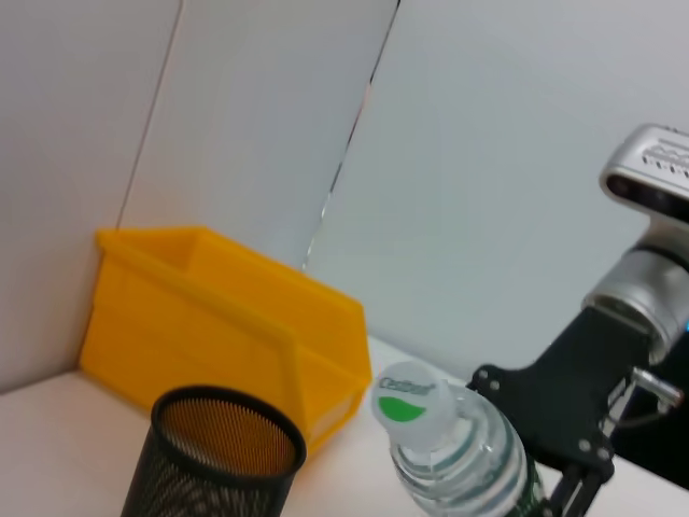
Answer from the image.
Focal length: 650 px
For the point at (678,63) versus the point at (60,57), the deeper object is the point at (678,63).
From the viewpoint of this photo, the point at (104,339) is 0.528 m away.
Between the point at (678,84) and the point at (95,236), the object deeper in the scene is the point at (678,84).
The point at (145,282) appears at a camera distance of 0.500 m.
